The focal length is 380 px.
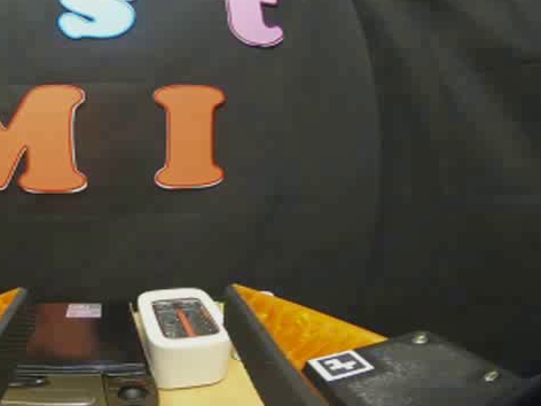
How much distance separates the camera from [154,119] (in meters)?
0.785

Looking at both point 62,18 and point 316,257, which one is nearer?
point 62,18

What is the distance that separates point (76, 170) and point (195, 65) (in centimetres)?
39.0

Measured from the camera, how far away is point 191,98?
0.810 m

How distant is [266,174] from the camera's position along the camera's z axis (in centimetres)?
91.9

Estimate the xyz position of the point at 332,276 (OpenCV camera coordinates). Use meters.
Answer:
(0.190, 0.237, 1.048)

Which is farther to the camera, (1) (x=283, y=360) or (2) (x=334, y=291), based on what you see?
(2) (x=334, y=291)

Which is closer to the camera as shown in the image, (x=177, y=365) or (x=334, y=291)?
(x=177, y=365)

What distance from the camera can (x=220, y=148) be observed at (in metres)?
0.861

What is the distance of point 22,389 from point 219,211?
2.044 feet

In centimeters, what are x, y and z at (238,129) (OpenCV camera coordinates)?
(-7.0, -19.9, 87.3)

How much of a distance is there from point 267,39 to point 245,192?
441mm

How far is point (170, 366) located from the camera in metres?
0.481

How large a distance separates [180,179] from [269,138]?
24.9cm

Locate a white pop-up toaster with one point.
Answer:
[183, 334]

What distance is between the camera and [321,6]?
36.47 inches

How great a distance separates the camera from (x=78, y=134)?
0.719 meters

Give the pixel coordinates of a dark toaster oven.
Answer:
(79,377)

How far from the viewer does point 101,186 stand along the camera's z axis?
0.760 meters
